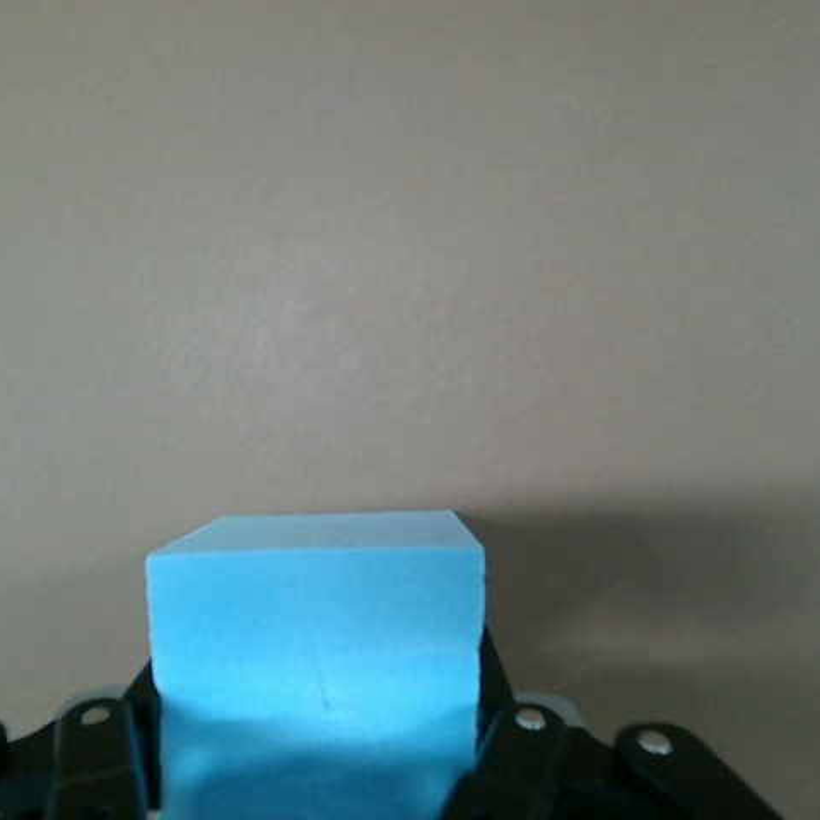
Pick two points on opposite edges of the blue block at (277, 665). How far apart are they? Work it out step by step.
Real size ≈ 5.8 cm
Edges: (154, 665), (477, 665)
Size in the image = 477 - 154 = 323 px
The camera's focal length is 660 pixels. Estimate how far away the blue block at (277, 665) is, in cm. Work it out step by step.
Distance = focal length × real size / size in the image = 660 × 5.8 / 323 = 11.9 cm
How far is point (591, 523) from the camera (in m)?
0.177
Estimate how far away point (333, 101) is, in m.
0.189
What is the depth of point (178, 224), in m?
0.193
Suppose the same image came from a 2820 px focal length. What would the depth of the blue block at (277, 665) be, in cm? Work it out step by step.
Distance = focal length × real size / size in the image = 2820 × 5.8 / 323 = 50.6 cm
